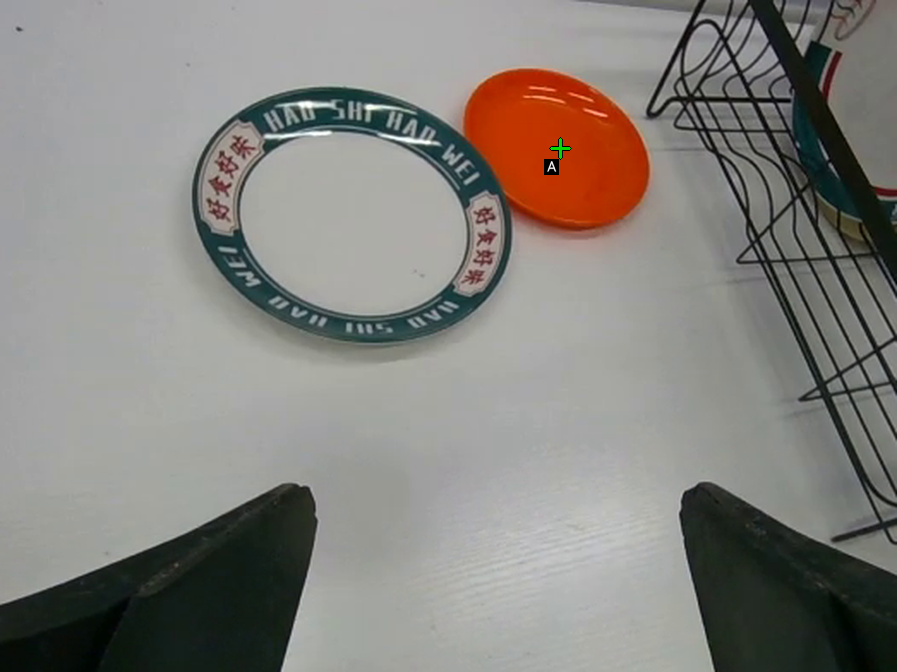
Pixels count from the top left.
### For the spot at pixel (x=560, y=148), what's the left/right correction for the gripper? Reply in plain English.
About 3.5 cm right, I think.

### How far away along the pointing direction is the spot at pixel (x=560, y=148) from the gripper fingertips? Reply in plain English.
41.5 cm in the pointing direction.

